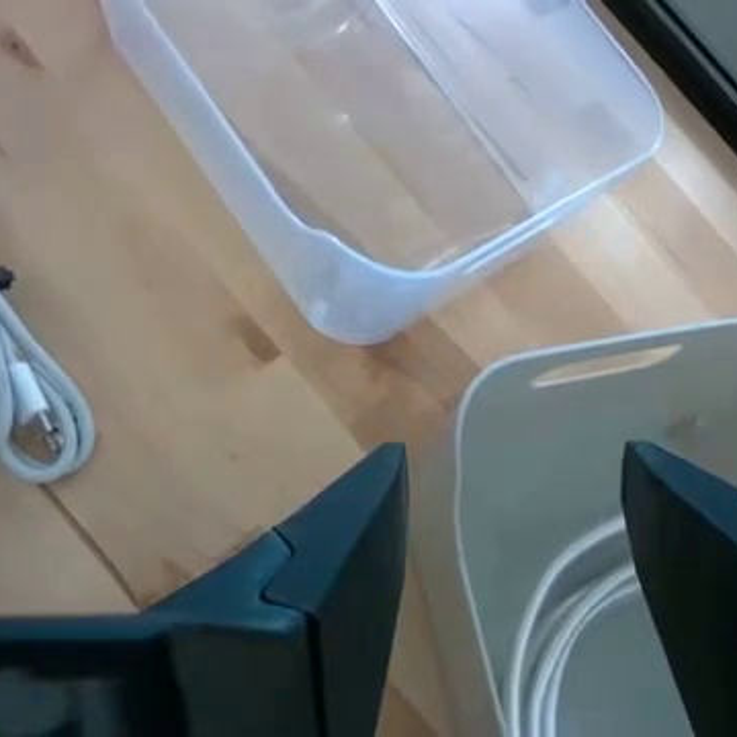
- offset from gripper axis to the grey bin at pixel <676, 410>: 71 millimeters to the right, 54 millimeters down
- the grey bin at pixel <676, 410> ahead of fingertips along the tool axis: 143 millimeters
